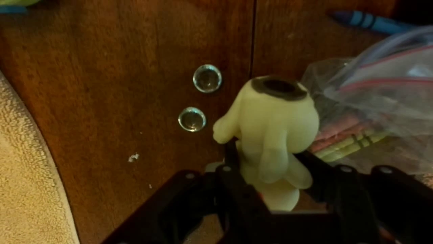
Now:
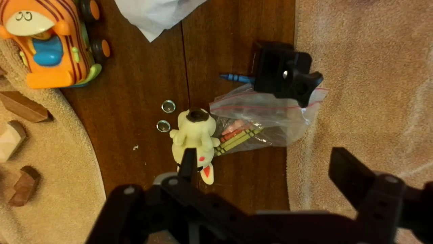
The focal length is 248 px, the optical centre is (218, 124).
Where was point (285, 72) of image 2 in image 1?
out of view
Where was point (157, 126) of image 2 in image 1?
[179, 119]
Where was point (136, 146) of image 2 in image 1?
[136, 155]
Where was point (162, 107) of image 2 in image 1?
[194, 79]
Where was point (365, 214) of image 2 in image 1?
on the gripper
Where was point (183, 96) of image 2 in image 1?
[240, 57]
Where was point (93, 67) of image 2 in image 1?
out of view
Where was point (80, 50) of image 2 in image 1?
out of view
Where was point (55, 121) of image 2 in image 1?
out of view
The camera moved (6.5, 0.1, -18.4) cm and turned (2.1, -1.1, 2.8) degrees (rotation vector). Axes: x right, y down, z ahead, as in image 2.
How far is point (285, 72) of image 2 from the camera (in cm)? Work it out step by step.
In image 1: out of view, so can't triangulate
Estimated depth ≈ 25.7 cm
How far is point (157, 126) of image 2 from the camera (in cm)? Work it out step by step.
In image 1: (179, 119)
Lens distortion: small
With the camera's turn undone = (179, 119) rotated by (-2.1, 1.1, -2.8) degrees = (184, 130)
Shift in x = 184 − 157 = 27 px
Pixels from centre = 184 − 218 = -34 px
Depth = (focal length × move right − pixels from centre × move ahead) ÷ shift = (248 × 6.5 − (-34) × (-18.4)) ÷ 27 = (1612 − 625.6) ÷ 27 = 986.4 ÷ 27 = 36.5 cm
